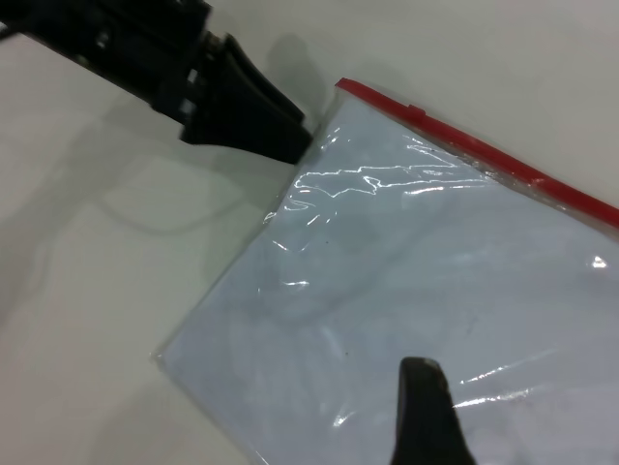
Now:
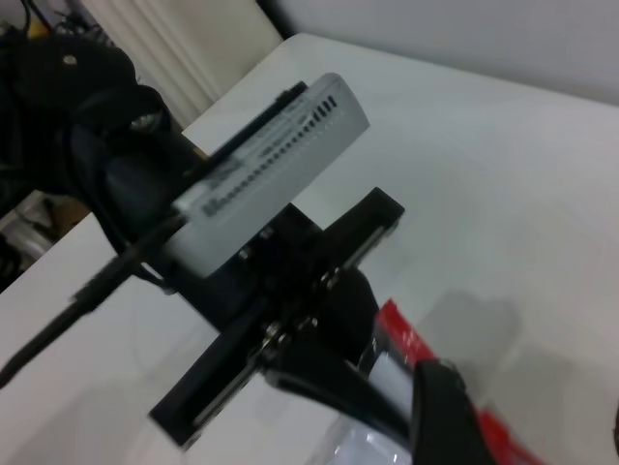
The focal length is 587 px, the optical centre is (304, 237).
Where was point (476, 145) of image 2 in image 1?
out of view
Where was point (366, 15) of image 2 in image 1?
out of view
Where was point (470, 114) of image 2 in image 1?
out of view
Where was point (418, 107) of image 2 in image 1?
out of view
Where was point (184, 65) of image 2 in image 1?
out of view
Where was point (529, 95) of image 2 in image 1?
out of view
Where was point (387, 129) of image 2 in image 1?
out of view
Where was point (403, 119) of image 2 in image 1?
out of view
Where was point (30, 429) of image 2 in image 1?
out of view
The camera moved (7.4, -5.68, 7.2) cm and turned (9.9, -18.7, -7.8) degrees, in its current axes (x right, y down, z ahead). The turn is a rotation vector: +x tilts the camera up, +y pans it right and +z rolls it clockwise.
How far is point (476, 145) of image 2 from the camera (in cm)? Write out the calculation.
Same point in image 1: out of view, so can't triangulate
Depth ~ 43.5 cm
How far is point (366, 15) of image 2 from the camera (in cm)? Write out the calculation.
Same point in image 1: out of view, so can't triangulate
Depth ~ 62.7 cm
